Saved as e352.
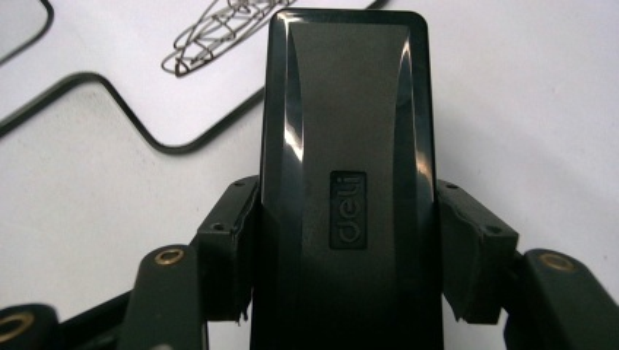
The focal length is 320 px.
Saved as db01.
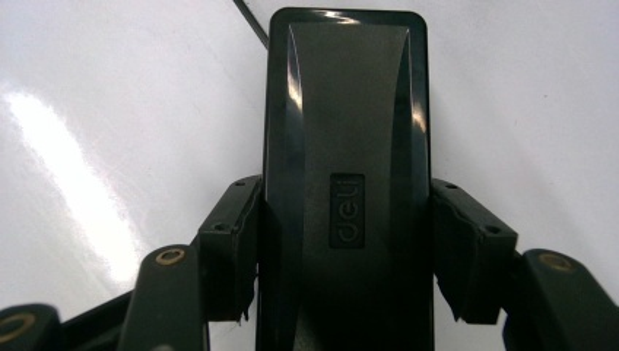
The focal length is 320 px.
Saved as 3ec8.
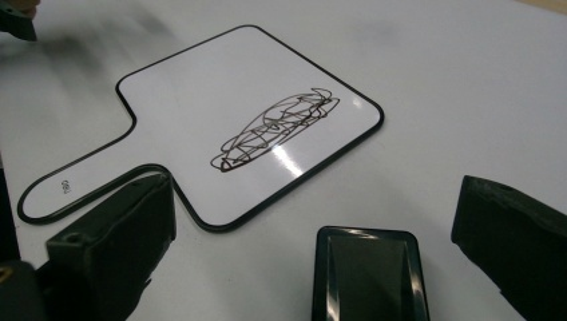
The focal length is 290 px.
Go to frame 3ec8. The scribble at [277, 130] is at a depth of 23 cm.
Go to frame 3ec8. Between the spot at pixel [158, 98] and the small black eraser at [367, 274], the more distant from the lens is the spot at pixel [158, 98].
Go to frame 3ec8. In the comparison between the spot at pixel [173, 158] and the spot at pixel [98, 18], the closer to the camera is the spot at pixel [173, 158].
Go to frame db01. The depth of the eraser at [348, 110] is 8 cm.
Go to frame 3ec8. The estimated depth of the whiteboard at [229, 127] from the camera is 23 cm.
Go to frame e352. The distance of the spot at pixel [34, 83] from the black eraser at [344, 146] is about 20 cm.
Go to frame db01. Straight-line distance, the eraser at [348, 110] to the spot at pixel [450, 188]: 3 cm.
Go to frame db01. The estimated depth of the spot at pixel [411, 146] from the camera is 8 cm.
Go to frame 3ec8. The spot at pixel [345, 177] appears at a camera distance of 20 cm.
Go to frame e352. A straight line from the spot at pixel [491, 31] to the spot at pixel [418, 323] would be 16 cm long.
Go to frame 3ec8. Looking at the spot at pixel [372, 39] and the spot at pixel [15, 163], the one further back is the spot at pixel [372, 39].
